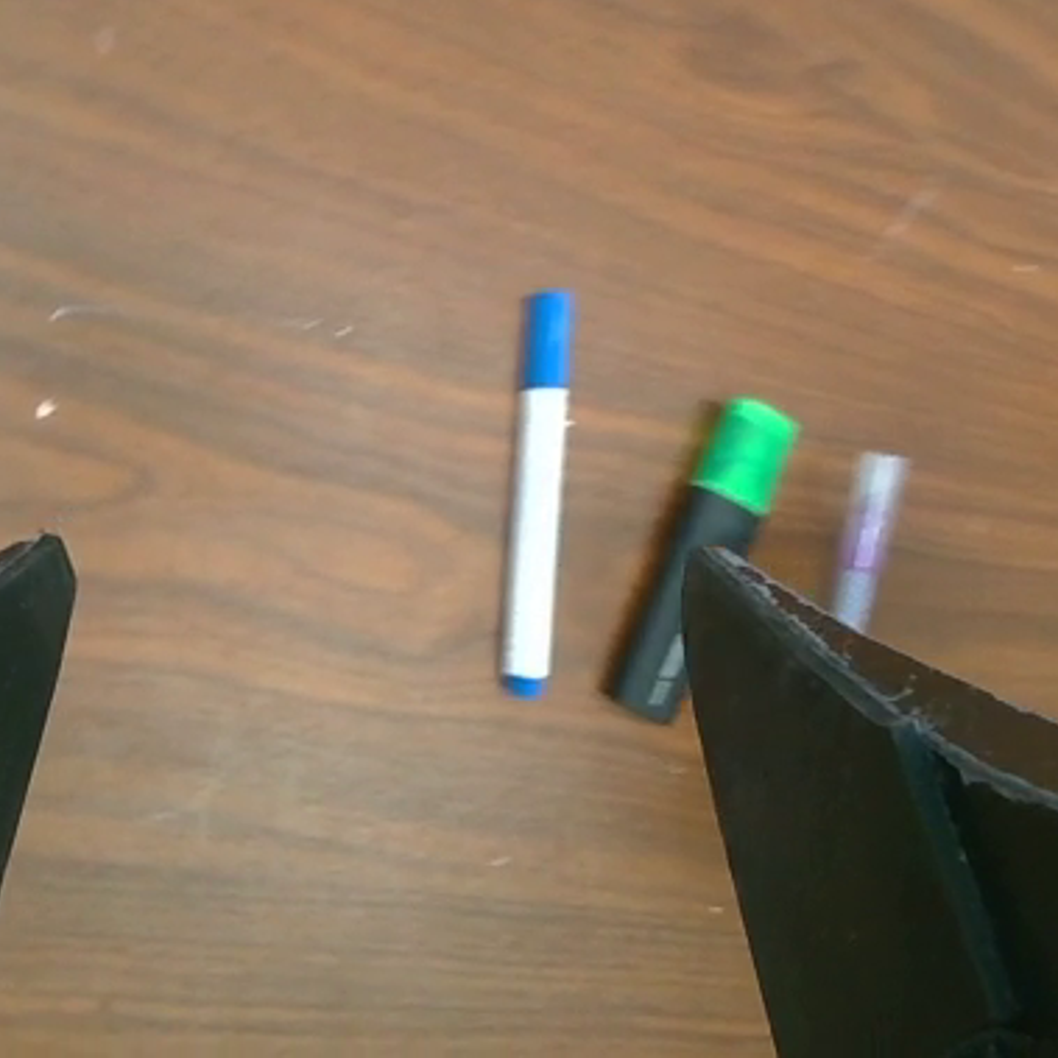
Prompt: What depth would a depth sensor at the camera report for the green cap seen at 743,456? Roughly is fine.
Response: Approx. 0.35 metres.

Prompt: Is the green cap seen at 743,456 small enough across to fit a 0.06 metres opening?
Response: Yes.

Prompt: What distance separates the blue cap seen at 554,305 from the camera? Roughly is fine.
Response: Approx. 0.33 metres.

